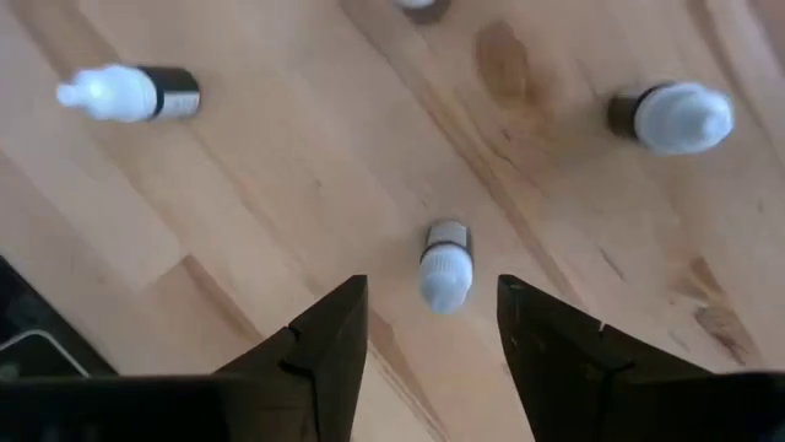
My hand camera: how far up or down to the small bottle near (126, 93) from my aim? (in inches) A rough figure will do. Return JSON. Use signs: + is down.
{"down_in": -2}

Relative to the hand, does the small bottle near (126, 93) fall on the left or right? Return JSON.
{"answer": "left"}

